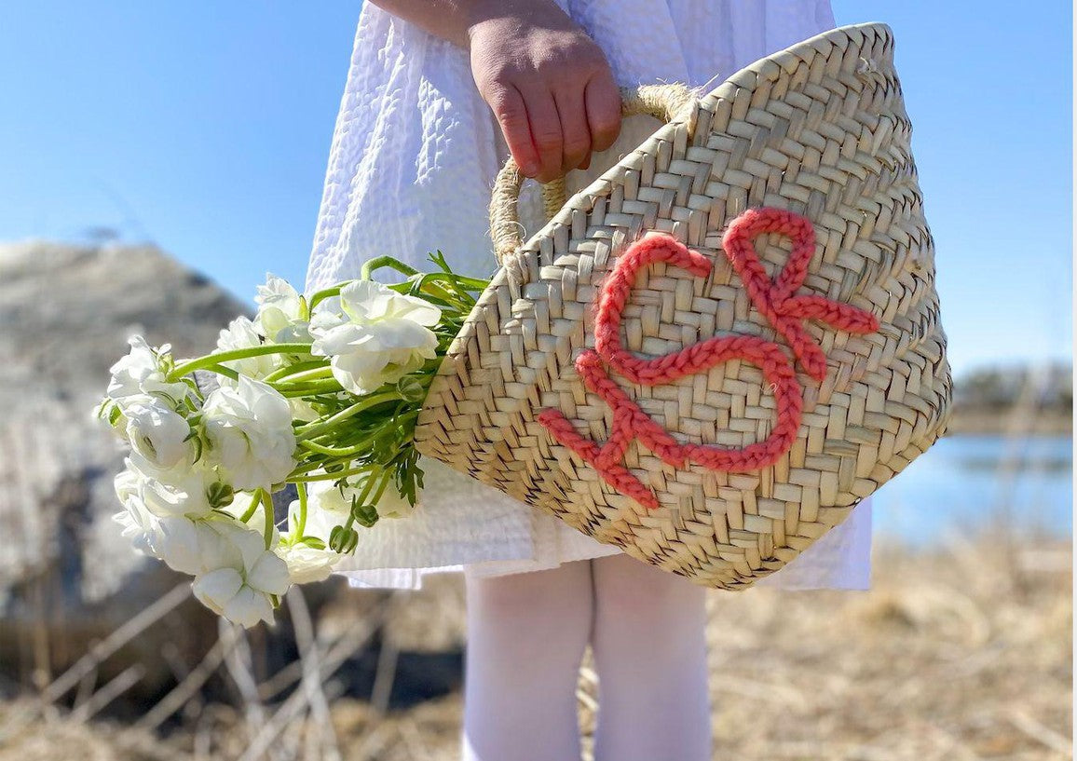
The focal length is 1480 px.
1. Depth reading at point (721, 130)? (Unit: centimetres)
73.7
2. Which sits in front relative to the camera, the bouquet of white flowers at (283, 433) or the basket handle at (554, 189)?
bouquet of white flowers
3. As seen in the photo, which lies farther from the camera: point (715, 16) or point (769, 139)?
point (715, 16)
